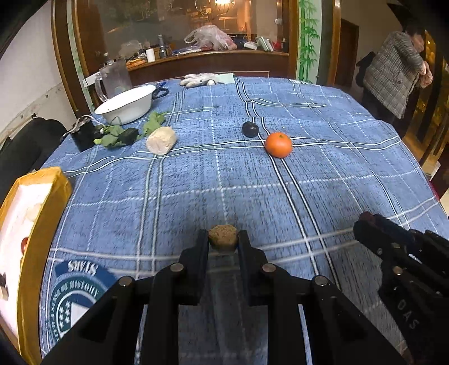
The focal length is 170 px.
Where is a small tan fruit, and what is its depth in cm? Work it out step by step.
Location: (222, 239)
Endpoints: (223, 224), (223, 251)
Size in the image = 251 - 224 = 27 px
Physical size ≈ 1.9 cm
Distance = focal length * physical size / size in the image = 170 * 1.9 / 27 = 12.0 cm
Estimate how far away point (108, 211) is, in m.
0.162
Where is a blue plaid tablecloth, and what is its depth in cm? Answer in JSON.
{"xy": [323, 174], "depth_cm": 18.3}
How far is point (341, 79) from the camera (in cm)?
267.6
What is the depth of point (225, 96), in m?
0.343
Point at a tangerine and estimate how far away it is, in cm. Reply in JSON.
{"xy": [279, 145], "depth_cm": 18.9}
